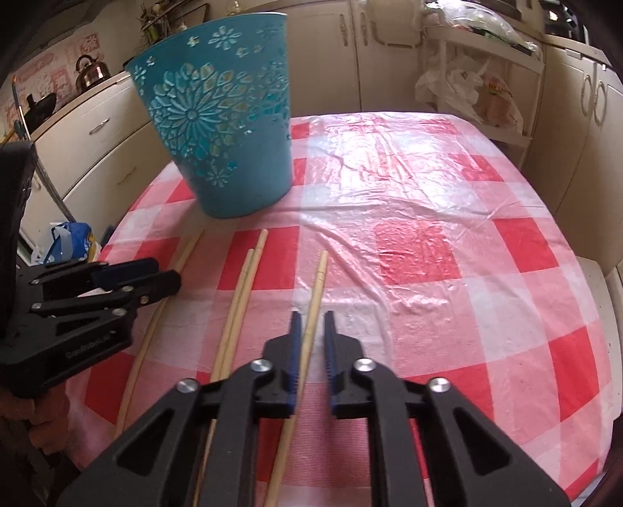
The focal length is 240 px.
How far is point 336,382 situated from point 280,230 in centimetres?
13.1

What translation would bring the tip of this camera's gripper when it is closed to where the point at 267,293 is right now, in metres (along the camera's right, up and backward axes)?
(-0.030, 0.016, -0.021)

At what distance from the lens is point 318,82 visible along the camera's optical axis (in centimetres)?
77.2

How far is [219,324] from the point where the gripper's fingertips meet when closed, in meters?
0.06

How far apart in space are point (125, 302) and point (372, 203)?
188mm

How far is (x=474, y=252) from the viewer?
14.5 cm

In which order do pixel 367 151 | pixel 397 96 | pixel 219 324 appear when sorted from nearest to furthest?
pixel 219 324, pixel 367 151, pixel 397 96

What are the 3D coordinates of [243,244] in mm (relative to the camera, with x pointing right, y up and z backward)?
(-54, 13, -180)

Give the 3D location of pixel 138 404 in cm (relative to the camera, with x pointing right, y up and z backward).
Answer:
(-11.4, -9.3, -10.4)

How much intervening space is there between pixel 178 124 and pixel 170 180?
0.595 ft

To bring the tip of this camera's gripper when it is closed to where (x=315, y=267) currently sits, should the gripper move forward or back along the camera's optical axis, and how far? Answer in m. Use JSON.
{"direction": "forward", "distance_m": 0.029}

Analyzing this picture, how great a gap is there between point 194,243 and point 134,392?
0.435 feet

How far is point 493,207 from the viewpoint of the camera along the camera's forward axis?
169 millimetres

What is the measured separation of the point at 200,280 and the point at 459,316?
6.91 inches

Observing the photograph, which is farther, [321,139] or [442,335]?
[321,139]

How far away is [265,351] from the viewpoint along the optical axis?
95 millimetres

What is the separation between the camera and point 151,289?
124 millimetres

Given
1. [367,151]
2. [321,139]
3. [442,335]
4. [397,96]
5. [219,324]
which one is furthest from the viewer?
[397,96]

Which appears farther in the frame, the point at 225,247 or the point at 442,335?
the point at 225,247

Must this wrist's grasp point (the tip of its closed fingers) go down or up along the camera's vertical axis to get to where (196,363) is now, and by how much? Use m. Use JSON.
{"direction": "down", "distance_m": 0.025}

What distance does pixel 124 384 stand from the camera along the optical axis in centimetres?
11.2

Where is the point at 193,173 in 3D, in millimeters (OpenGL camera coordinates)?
(-95, 69, -163)

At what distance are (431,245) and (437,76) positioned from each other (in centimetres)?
63.9

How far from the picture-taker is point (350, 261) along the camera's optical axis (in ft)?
0.52

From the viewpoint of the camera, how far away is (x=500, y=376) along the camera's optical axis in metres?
0.09

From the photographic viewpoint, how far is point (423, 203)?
0.600ft

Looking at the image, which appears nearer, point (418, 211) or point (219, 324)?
point (219, 324)
